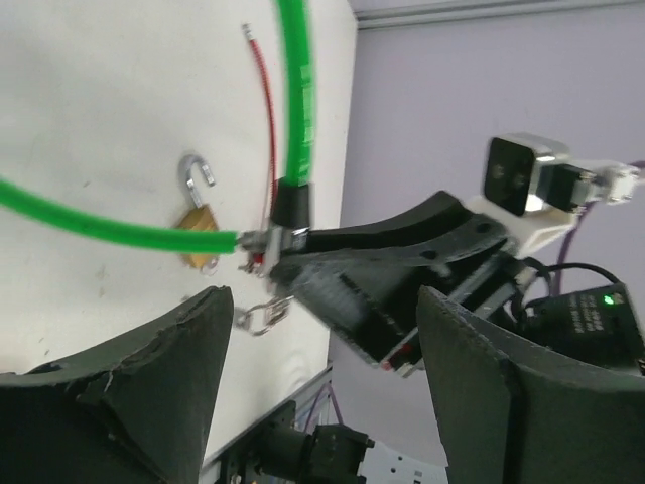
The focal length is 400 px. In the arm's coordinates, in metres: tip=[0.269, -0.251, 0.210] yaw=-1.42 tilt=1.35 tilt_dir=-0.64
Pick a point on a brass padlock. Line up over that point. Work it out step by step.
Brass padlock: at (200, 219)
Spot straight below the gripper: left of the image
Error right in the image ≈ 0.160 m
Error up in the image ≈ 0.017 m
Image right, in the arm's axes = (cos(yaw), sin(yaw)) = (cos(-1.42), sin(-1.42)) = (0.150, -0.989)
Image up, in the arm's axes = (-sin(yaw), cos(yaw)) = (0.989, 0.150)
Move = error right × image right + error up × image up = 0.160 × (0.150, -0.989) + 0.017 × (0.989, 0.150) = (0.041, -0.156) m
Target = tip + move = (0.269, -0.251) + (0.041, -0.156) = (0.310, -0.407) m
Length of the move = √(0.041² + (-0.156)²) = 0.161 m
Lined up already (within 0.02 m)? 0.161 ≥ 0.02, so no
